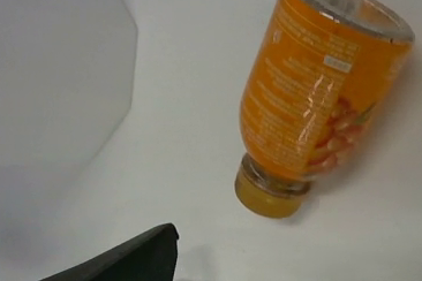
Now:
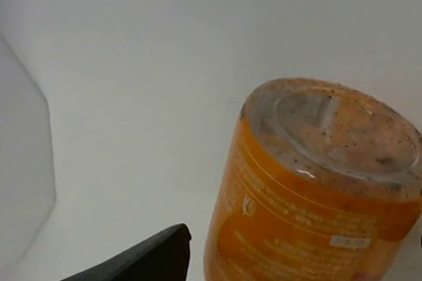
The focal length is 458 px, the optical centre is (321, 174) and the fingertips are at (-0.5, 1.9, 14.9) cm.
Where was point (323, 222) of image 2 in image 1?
[320, 43]
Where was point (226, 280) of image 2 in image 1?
[252, 97]
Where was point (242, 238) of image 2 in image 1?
[269, 62]
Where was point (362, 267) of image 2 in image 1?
[346, 93]
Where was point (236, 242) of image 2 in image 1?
[265, 66]
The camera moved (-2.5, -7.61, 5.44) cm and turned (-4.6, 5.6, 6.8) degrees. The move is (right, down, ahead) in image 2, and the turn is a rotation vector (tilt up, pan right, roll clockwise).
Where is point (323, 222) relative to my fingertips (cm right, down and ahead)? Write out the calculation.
In image 1: (320, 43)
Lens distortion: small
Corrected for the turn = (320, 43) rotated by (4.6, -5.6, -6.8) degrees = (256, 5)
Parallax in y = 5 - 222 = -217 px
Pixels from centre = 5 - 174 = -169 px
Depth = (focal length × move down - pixels from centre × move ahead) / parallax = (458 × (-7.61) - (-169) × 5.44) / (-217) = (-3485.38 - (-919.36)) / (-217) = -2566.02 / (-217) = 11.8 cm
Right of the camera = (x - centre x) × depth / focal length = (323 - 321) × 11.8 / 458 = 0.1 cm
Down from the camera = (y - centre y) × depth / focal length = (222 - 174) × 11.8 / 458 = 1.2 cm
From the fingertips = (right, down, depth) - fingertips = (0.1, 1.2, 11.8) - (-0.5, 1.9, 14.9) = (0.6, -0.7, -3.1) cm
Between the fingers? no
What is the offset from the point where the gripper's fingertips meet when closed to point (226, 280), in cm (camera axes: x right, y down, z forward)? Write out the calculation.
In image 1: (252, 97)
Lens distortion: small
Corrected for the turn = (252, 97) rotated by (4.6, -5.6, -6.8) degrees = (193, 68)
Parallax in y = 68 - 280 = -212 px
Pixels from centre = 68 - 174 = -106 px
Depth = (focal length × move down - pixels from centre × move ahead) / parallax = (458 × (-7.61) - (-106) × 5.44) / (-212) = (-3485.38 - (-576.64)) / (-212) = -2908.74 / (-212) = 13.7 cm
Right of the camera = (x - centre x) × depth / focal length = (226 - 321) × 13.7 / 458 = -2.8 cm
Down from the camera = (y - centre y) × depth / focal length = (280 - 174) × 13.7 / 458 = 3.2 cm
From the fingertips = (right, down, depth) - fingertips = (-2.8, 3.2, 13.7) - (-0.5, 1.9, 14.9) = (-2.3, 1.3, -1.2) cm
Between the fingers? maybe
